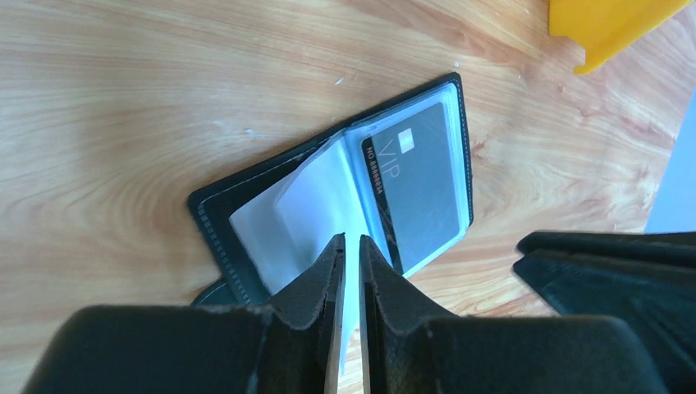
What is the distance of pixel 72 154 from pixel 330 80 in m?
0.10

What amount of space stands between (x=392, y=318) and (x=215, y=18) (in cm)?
11.7

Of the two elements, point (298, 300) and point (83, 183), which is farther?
point (83, 183)

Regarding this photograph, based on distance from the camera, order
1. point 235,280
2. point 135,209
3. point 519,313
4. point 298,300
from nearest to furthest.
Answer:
point 298,300
point 135,209
point 235,280
point 519,313

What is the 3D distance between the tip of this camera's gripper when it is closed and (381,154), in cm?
4.6

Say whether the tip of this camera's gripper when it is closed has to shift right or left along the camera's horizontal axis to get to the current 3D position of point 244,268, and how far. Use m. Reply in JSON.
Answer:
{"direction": "left", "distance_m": 0.044}

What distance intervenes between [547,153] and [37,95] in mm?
320

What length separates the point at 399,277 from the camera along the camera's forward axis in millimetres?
99

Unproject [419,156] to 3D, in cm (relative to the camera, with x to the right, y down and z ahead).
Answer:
(3.4, -2.3, 18.4)

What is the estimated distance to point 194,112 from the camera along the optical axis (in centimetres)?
12.8

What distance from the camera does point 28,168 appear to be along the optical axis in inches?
4.12

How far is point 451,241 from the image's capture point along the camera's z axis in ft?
0.72

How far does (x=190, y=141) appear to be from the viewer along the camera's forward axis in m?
0.13

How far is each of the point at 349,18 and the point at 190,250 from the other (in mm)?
118

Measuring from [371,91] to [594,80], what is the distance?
0.26 meters

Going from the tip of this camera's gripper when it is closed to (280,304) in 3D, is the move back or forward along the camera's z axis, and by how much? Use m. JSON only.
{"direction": "back", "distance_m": 0.071}

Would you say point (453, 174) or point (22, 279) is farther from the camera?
point (453, 174)

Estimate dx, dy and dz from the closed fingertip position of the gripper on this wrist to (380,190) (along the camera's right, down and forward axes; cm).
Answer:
(1.4, -2.3, 2.5)

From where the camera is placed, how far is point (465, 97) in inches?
8.44

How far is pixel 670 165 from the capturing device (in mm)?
563

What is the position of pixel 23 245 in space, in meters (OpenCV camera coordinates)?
(-0.103, 0.014, 0.109)

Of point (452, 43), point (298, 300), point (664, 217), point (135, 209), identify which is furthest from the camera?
point (664, 217)

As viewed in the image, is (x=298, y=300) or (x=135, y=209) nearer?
(x=298, y=300)

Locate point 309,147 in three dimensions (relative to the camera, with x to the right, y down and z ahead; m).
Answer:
(-0.019, -0.023, 0.151)

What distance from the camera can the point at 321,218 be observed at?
0.526 feet

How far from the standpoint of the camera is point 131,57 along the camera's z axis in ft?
0.37

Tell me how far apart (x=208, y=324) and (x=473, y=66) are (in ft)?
0.72
